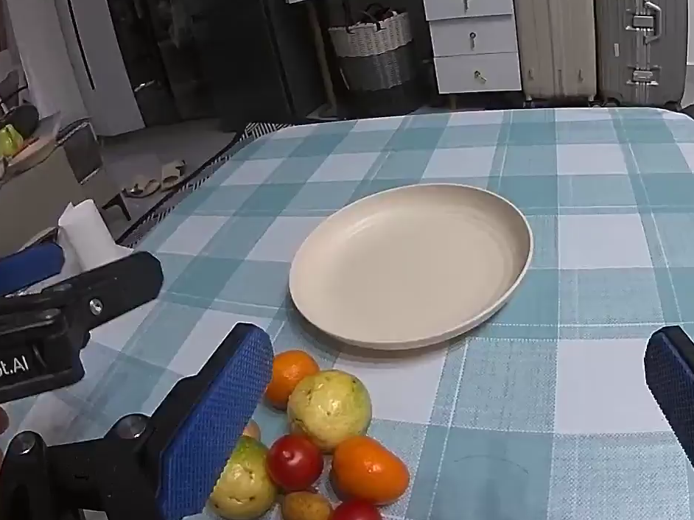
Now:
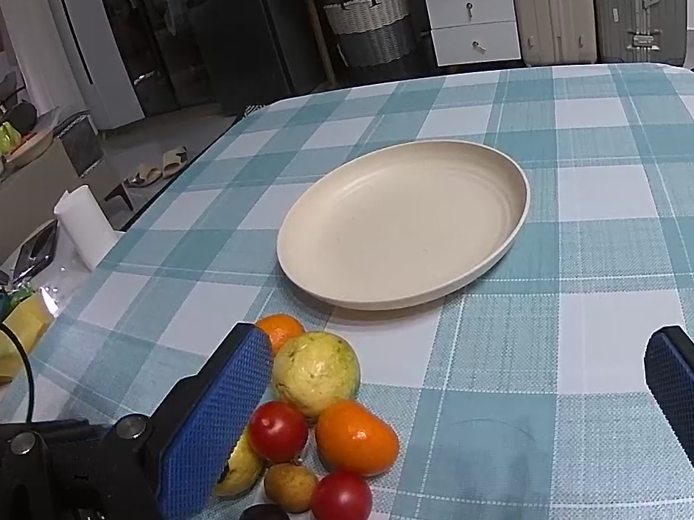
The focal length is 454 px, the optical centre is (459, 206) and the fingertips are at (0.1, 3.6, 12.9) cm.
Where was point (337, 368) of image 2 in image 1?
[352, 407]
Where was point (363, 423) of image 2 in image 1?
[377, 458]
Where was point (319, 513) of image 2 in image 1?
out of view
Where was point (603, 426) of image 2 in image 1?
[595, 463]
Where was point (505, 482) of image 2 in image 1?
[505, 512]
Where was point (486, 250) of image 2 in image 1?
[489, 296]
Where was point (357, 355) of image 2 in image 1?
[369, 394]
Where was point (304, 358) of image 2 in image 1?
[321, 397]
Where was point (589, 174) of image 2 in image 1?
[588, 222]
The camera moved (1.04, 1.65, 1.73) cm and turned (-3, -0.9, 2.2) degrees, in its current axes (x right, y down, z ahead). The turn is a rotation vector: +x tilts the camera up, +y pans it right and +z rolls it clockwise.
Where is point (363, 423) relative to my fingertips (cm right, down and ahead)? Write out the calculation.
Same point in image 1: (377, 458)
Lens distortion: significant, but it mostly cancels in the depth
With the camera's turn undone = (377, 458) rotated by (3, 0.9, -2.2) degrees = (395, 430)
Parallax in x = 395 - 363 = 32 px
Pixels from centre = 395 - 459 = -64 px
Depth = (focal length * move right - pixels from centre * move ahead) / parallax = (454 * 1.04 - (-64) * 1.73) / 32 = (472.16 - (-110.72)) / 32 = 582.88 / 32 = 18.2 cm
Right of the camera ~ -4.3 cm
Down from the camera ~ 9.7 cm
Offset = (right, down, depth) - fingertips = (-4.3, 9.7, 18.2) - (0.1, 3.6, 12.9) = (-4.4, 6.1, 5.3) cm
Between the fingers? no
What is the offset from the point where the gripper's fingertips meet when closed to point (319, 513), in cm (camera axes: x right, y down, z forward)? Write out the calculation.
Same point in image 1: out of view, so can't triangulate
Depth ~ 15.4 cm
Right of the camera ~ -6.0 cm
Down from the camera ~ 13.1 cm
Offset = (right, down, depth) - fingertips = (-6.0, 13.1, 15.4) - (0.1, 3.6, 12.9) = (-6.1, 9.5, 2.5) cm
Between the fingers? no
